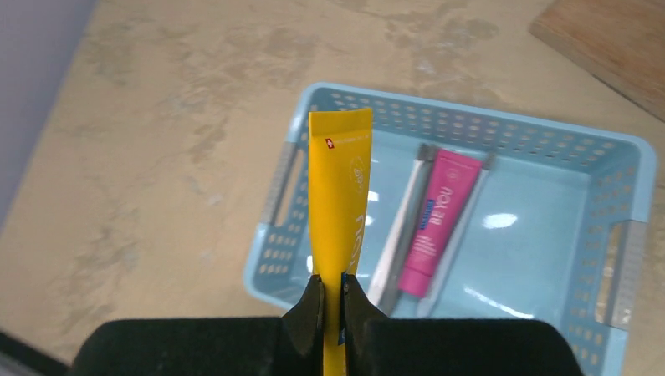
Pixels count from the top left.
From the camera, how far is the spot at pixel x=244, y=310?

41cm

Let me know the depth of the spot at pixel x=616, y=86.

35cm

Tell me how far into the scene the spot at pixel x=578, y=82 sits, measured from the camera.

37cm

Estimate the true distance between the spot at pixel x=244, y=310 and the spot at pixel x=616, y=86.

46cm

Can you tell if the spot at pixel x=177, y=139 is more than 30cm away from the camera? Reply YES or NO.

YES

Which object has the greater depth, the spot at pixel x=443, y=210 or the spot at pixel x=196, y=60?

the spot at pixel x=196, y=60

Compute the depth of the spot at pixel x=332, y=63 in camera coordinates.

45cm

